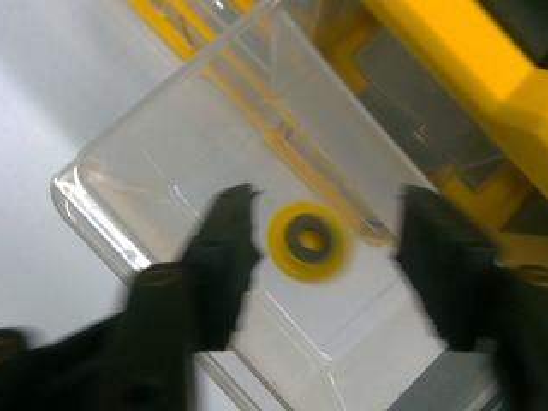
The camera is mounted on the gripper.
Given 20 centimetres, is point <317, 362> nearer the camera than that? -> No.
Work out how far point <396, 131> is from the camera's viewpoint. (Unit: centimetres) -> About 18.2 centimetres from the camera.
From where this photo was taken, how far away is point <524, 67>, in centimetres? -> It's roughly 8.7 centimetres from the lens.
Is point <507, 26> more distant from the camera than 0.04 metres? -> Yes.
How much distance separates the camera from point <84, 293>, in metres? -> Depth: 0.383 metres.
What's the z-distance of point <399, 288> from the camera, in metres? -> The camera is 0.392 metres from point <399, 288>.
